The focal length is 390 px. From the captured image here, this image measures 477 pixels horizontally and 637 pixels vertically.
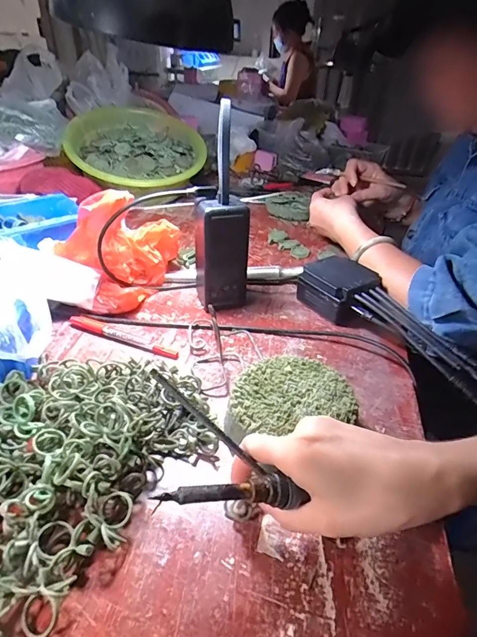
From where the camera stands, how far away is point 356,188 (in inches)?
27.61

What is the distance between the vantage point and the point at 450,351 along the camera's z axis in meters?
0.412

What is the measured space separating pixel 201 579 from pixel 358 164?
2.205ft

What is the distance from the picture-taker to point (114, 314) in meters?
0.468

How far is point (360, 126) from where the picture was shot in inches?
43.79

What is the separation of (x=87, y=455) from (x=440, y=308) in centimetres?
37.0

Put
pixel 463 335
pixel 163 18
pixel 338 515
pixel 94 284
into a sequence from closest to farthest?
pixel 338 515 < pixel 163 18 < pixel 463 335 < pixel 94 284

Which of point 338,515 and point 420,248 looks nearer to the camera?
point 338,515

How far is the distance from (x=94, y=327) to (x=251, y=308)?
0.625ft

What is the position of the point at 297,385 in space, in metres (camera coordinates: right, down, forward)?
(0.049, 0.055, 0.323)

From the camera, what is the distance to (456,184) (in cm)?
58.7

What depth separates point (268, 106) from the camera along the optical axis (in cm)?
114.9

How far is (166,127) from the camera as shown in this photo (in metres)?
0.806

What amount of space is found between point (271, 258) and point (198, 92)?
0.924m

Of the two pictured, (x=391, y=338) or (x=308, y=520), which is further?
(x=391, y=338)

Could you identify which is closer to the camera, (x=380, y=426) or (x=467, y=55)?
(x=380, y=426)

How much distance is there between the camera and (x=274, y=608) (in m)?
0.231

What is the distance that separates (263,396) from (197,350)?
0.426 ft

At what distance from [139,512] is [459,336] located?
0.358 meters

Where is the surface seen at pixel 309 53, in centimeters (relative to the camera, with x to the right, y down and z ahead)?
(44.7, -165.9, 244.3)

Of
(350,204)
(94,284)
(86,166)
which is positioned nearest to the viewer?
(94,284)

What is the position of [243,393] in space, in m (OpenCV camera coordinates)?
(0.004, 0.061, 0.319)

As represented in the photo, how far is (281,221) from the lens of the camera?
751mm
